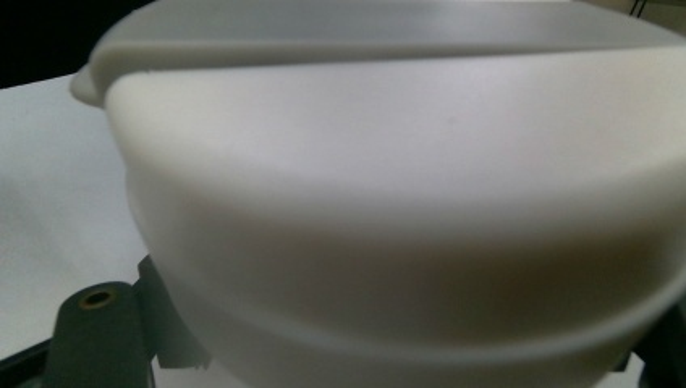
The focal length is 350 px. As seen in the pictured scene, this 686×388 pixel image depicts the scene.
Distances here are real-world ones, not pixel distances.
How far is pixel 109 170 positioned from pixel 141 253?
0.082m

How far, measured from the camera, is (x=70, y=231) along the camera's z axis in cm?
17.8

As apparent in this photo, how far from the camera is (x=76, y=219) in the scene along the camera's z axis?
186 mm

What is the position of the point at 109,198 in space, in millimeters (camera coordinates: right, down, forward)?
(-133, 3, 199)

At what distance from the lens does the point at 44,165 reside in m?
0.221

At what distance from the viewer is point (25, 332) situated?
137mm

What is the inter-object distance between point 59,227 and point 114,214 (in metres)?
0.026

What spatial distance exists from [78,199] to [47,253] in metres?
0.040

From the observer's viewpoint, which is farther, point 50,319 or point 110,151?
point 110,151

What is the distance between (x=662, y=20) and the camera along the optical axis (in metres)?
0.978

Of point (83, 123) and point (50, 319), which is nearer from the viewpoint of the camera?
point (50, 319)

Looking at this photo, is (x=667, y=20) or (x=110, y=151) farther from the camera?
(x=667, y=20)

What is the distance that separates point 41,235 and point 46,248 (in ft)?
0.037

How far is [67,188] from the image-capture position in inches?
8.07

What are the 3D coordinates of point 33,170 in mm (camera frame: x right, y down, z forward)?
(-193, -14, 217)

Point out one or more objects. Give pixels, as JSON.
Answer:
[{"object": "lid", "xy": [389, 201]}]

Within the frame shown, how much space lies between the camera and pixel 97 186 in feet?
0.676

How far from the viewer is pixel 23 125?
26.0 centimetres
